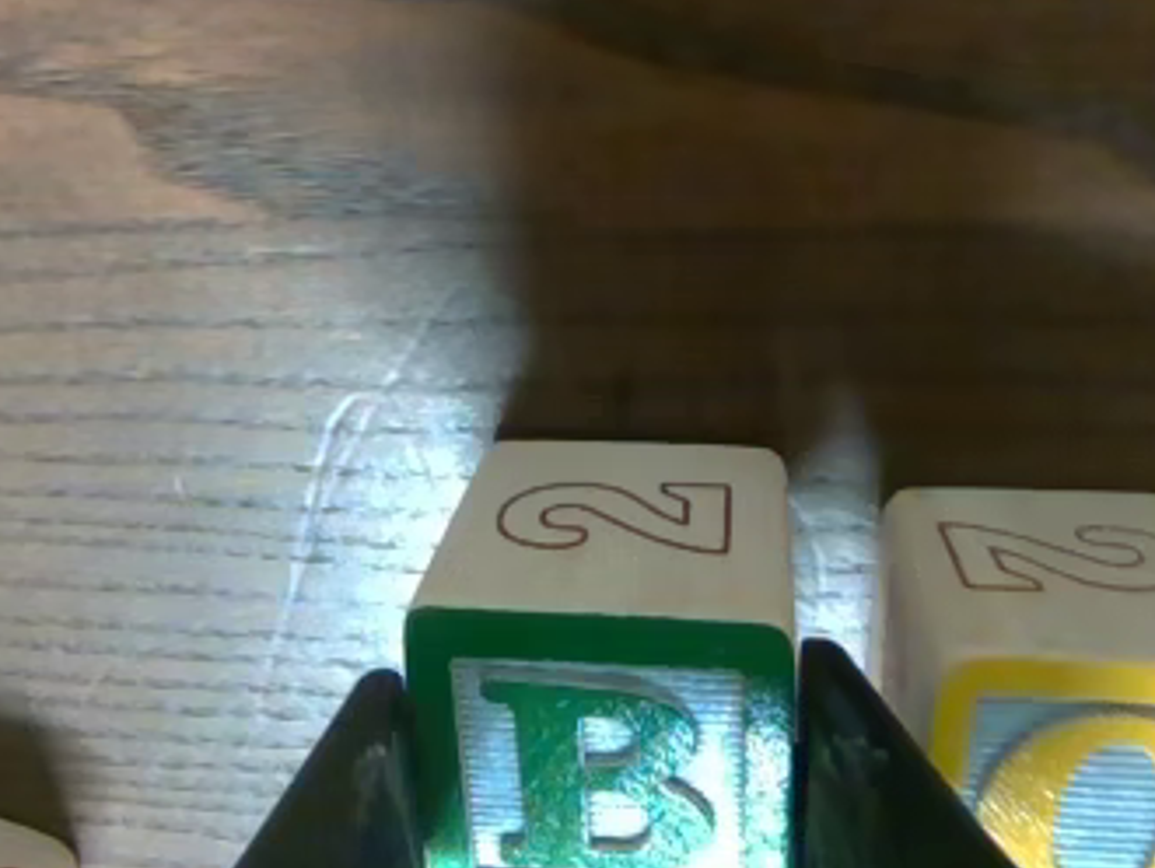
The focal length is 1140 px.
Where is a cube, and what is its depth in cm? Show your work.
Position in the image: (603, 600)
Endpoints: (409, 677), (791, 686)
Apparent span = sqrt((791 - 409)^2 + (686 - 677)^2) = 382 px
True span: about 2.9 cm
Distance from the camera = focal length * true span / apparent span = 1140 * 2.9 / 382 = 8.7 cm
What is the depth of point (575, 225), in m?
0.109
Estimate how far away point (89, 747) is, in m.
0.135
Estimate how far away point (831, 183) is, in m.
0.105
